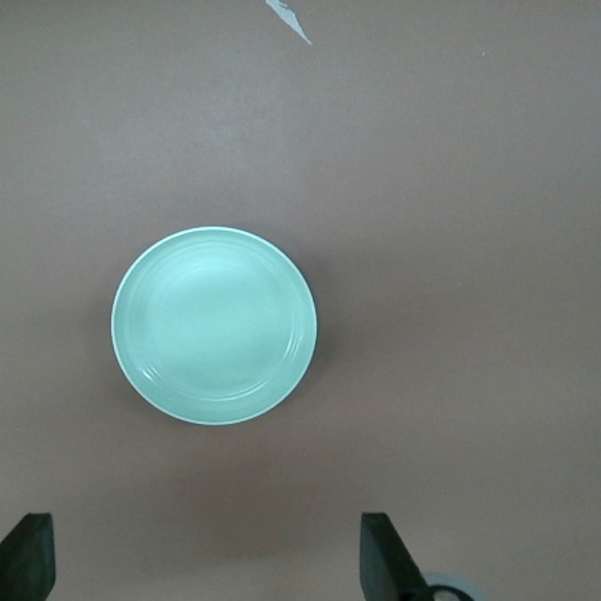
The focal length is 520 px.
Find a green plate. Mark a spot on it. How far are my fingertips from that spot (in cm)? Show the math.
Where the fingertips would meet: at (209, 524), depth ≈ 16.4 cm
Green plate: at (215, 328), depth ≈ 52.5 cm
Forward = object depth - fingertip depth = 52.5 - 16.4 = 36.1 cm
Right of the fingertips ≈ -1.6 cm
Down from the fingertips ≈ -6.2 cm
Total distance = √(forward² + right² + down²) = √(36.1² + (-1.6)² + (-6.2)²) = 36.7 cm
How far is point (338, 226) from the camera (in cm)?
50.7
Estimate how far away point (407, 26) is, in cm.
46.5
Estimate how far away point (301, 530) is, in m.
0.588
